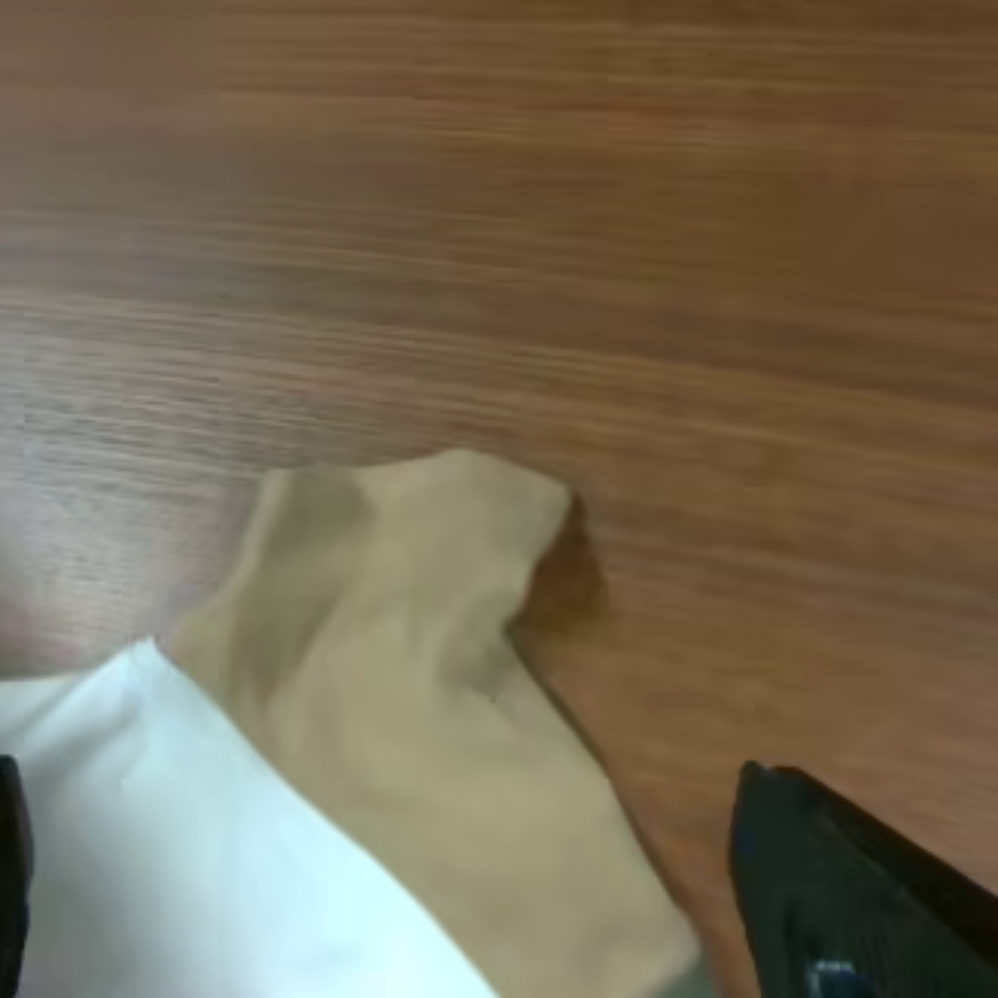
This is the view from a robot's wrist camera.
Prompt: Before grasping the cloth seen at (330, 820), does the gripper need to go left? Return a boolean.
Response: true

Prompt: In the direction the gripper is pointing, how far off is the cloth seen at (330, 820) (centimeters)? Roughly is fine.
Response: 9 cm

